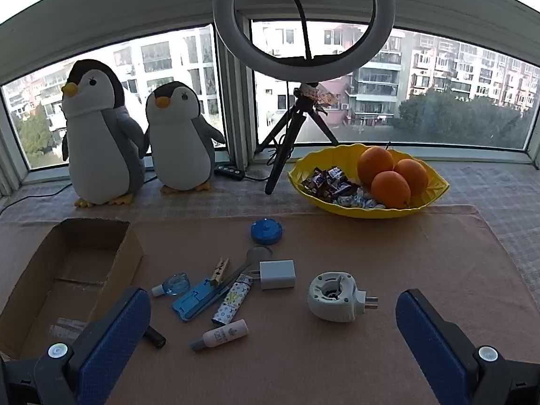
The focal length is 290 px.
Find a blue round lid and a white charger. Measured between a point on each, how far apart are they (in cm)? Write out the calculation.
Blue round lid: at (266, 231), depth ≈ 45.6 cm
White charger: at (277, 274), depth ≈ 37.9 cm
Offset in the image plane ≈ 5.2 cm
Depth offset = 45.6 − 37.9 = 7.7 cm
Straight-line distance = √(offset in the image plane² + depth offset²) = √(5.2² + 7.7²) = 9.3 cm
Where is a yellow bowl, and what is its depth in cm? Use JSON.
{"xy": [342, 157], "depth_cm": 58.7}
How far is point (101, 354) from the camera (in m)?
0.07
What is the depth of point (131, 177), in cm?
54.6
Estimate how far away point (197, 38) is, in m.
0.50
